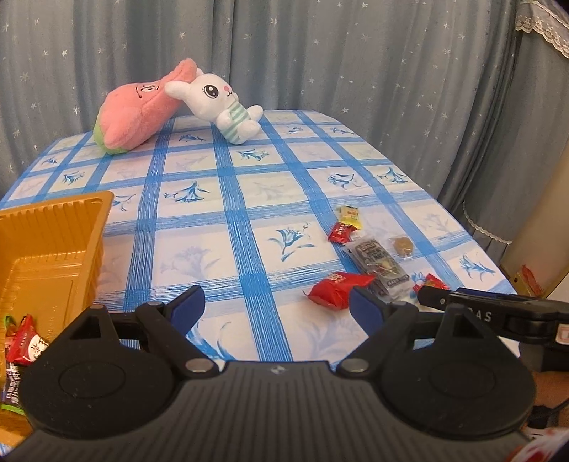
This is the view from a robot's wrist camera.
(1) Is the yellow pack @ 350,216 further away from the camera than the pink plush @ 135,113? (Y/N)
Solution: N
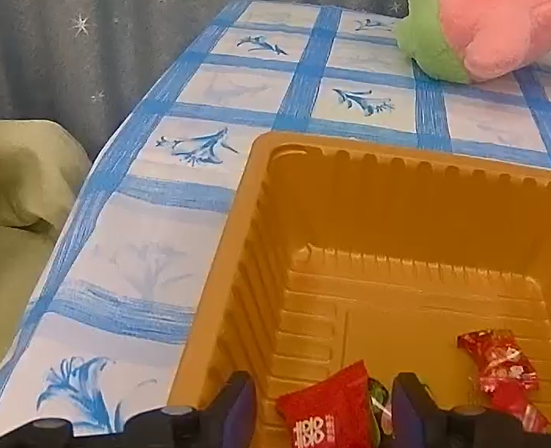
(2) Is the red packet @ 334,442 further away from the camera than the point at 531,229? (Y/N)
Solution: N
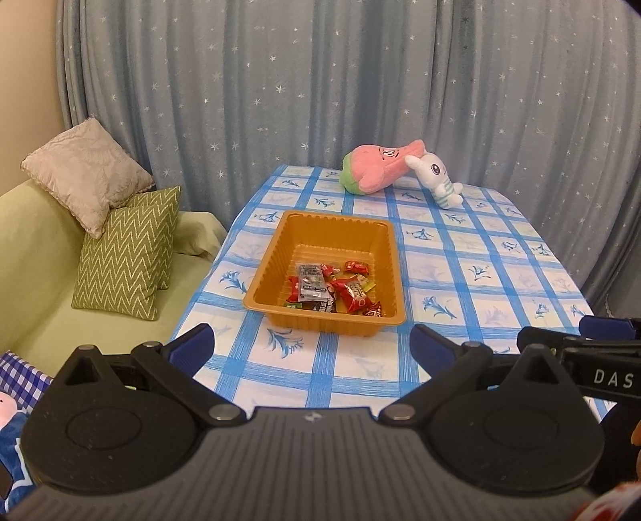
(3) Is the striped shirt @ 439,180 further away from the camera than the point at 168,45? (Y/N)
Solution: N
